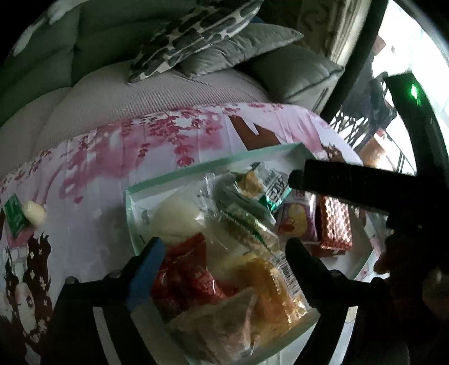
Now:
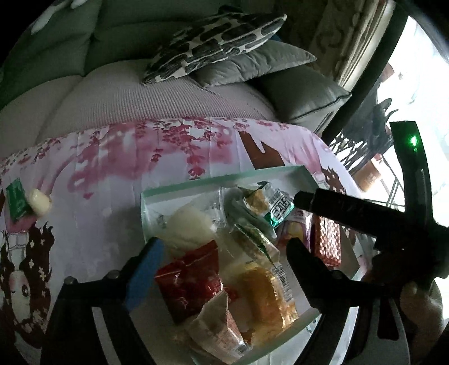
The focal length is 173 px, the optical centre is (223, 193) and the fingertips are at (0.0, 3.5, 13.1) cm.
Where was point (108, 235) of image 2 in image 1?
[99, 236]
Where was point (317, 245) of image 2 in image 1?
[324, 227]
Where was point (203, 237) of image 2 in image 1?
[189, 229]
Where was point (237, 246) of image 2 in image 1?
[228, 236]
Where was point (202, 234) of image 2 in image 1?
[188, 226]
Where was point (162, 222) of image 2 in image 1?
[146, 218]
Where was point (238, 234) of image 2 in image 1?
[227, 222]
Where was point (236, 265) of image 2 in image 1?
[232, 257]
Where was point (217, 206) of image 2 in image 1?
[204, 194]
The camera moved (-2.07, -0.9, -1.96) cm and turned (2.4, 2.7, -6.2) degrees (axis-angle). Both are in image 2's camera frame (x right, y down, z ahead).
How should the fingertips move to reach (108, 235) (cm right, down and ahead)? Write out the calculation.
Match in image 1: (99, 236)
Lens distortion: too large to triangulate
Estimated depth ≈ 17.5 cm
Right of the camera ≈ -14.3 cm
Down from the camera ≈ 5.2 cm
From the fingertips = (right, down, depth) − fingertips = (-14.3, 5.2, 17.5) − (0.0, 3.5, 13.1) = (-14.3, 1.7, 4.4) cm
If I closed now, would that point be between the fingertips? no
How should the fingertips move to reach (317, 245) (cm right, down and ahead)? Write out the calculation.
Match in image 1: (324, 227)
Lens distortion: too large to triangulate
Estimated depth ≈ 20.7 cm
Right of the camera ≈ 13.0 cm
Down from the camera ≈ 7.2 cm
From the fingertips = (right, down, depth) − fingertips = (13.0, 7.2, 20.7) − (0.0, 3.5, 13.1) = (13.0, 3.7, 7.6) cm
If I closed now, would that point be between the fingertips? no
